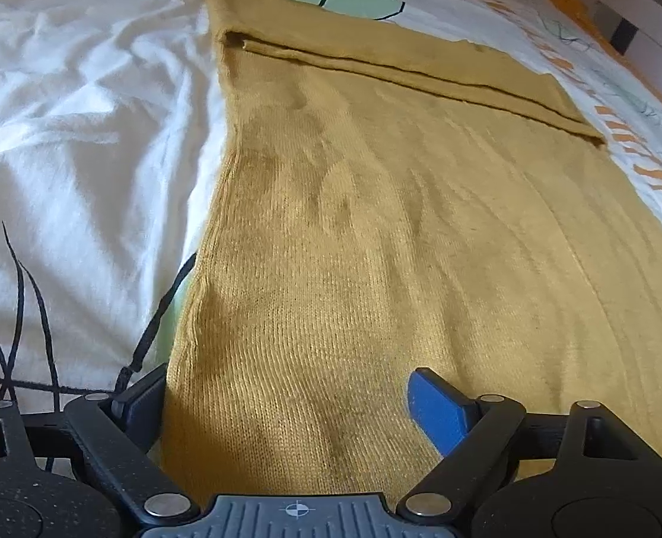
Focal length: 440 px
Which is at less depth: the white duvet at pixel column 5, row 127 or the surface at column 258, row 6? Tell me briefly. It's the white duvet at pixel column 5, row 127.
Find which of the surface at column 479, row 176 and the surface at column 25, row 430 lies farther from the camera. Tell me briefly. My answer is the surface at column 479, row 176.
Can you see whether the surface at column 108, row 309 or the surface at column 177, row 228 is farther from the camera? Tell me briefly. The surface at column 177, row 228 is further away.
